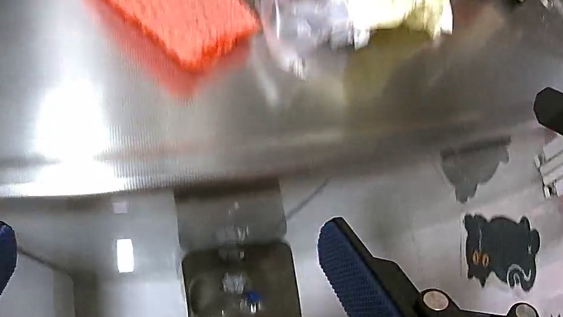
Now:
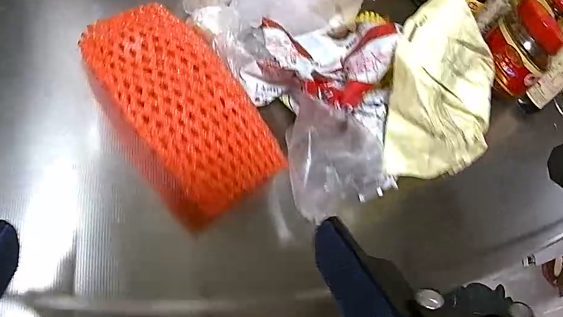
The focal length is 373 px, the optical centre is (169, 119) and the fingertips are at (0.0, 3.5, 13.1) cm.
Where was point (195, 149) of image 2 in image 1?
[176, 16]
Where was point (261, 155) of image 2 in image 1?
[235, 18]
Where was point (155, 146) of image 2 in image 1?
[139, 18]
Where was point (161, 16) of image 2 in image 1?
out of view
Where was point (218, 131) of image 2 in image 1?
[193, 2]
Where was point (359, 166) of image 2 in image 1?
[326, 18]
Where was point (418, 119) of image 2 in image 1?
out of view
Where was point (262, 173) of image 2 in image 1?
[239, 30]
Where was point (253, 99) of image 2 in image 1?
out of view
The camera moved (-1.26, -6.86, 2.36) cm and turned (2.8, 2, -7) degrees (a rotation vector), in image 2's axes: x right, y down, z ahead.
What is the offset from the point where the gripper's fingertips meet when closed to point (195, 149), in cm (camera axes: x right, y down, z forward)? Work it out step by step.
In image 1: (176, 16)
Lens distortion: small
With the camera's turn undone = (176, 16) rotated by (-2.8, -2, 7) degrees = (174, 36)
Disparity in y = 36 - 149 = -113 px
Pixels from centre = 36 - 119 = -83 px
Depth = (focal length · move down - pixels from centre · move ahead) / disparity = (373 · (-6.86) - (-83) · 2.36) / (-113) = (-2558.78 - (-195.88)) / (-113) = -2362.9 / (-113) = 20.9 cm
Right of the camera = (x - centre x) · depth / focal length = (195 - 169) · 20.9 / 373 = 1.5 cm
Down from the camera = (y - centre y) · depth / focal length = (149 - 119) · 20.9 / 373 = 1.7 cm
From the fingertips = (right, down, depth) - fingertips = (1.5, 1.7, 20.9) - (0.0, 3.5, 13.1) = (1.5, -1.8, 7.8) cm
Between the fingers? no
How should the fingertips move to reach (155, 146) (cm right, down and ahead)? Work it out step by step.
In image 1: (139, 18)
Lens distortion: small
With the camera's turn undone = (139, 18) rotated by (-2.8, -2, 7) degrees = (138, 33)
Disparity in y = 33 - 146 = -113 px
Pixels from centre = 33 - 119 = -86 px
Depth = (focal length · move down - pixels from centre · move ahead) / disparity = (373 · (-6.86) - (-86) · 2.36) / (-113) = (-2558.78 - (-202.96)) / (-113) = -2355.82 / (-113) = 20.8 cm
Right of the camera = (x - centre x) · depth / focal length = (155 - 169) · 20.8 / 373 = -0.8 cm
Down from the camera = (y - centre y) · depth / focal length = (146 - 119) · 20.8 / 373 = 1.5 cm
From the fingertips = (right, down, depth) - fingertips = (-0.8, 1.5, 20.8) - (0.0, 3.5, 13.1) = (-0.8, -2.0, 7.7) cm
Between the fingers? no
